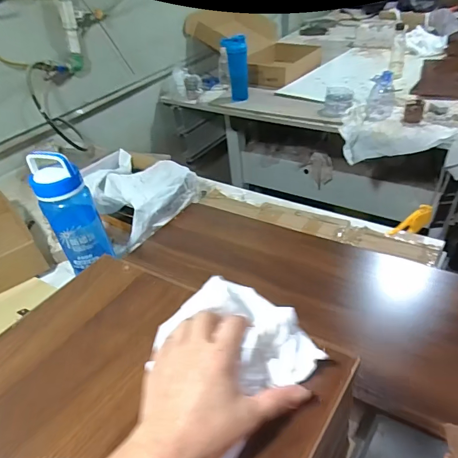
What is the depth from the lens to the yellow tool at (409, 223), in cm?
92.3
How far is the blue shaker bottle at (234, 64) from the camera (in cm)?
155.3
